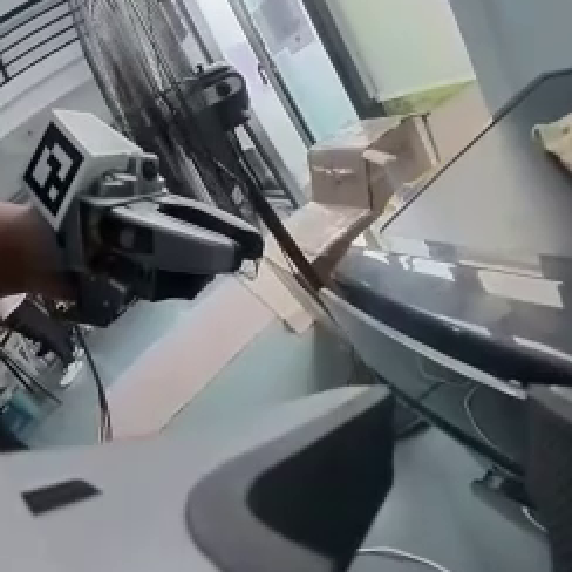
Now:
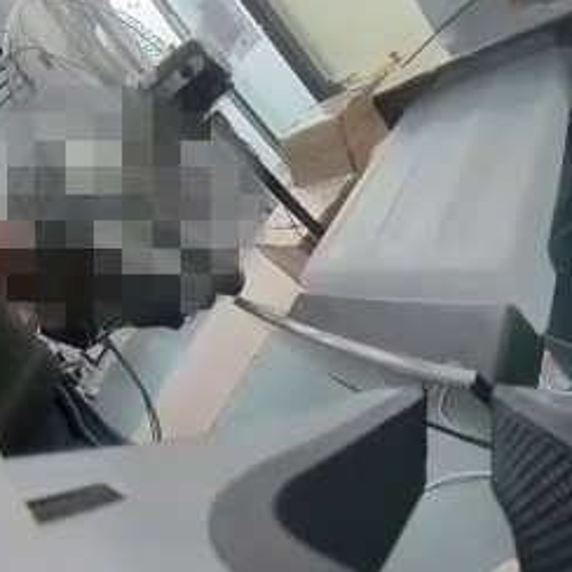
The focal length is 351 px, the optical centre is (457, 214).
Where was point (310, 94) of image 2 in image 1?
[352, 106]
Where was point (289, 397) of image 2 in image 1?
[260, 407]
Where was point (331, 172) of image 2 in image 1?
[350, 200]
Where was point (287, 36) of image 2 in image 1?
[338, 43]
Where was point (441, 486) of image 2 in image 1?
[375, 555]
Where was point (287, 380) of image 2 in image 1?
[262, 389]
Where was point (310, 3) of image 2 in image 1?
[367, 17]
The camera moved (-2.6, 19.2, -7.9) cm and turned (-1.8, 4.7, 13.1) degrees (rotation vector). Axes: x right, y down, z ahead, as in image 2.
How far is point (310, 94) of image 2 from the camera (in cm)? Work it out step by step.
Same point in image 1: (352, 106)
Lens distortion: too large to triangulate
Estimated depth ≈ 187.2 cm
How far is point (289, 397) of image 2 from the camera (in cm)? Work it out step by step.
Same point in image 1: (260, 407)
Lens distortion: too large to triangulate
Estimated depth ≈ 136.8 cm
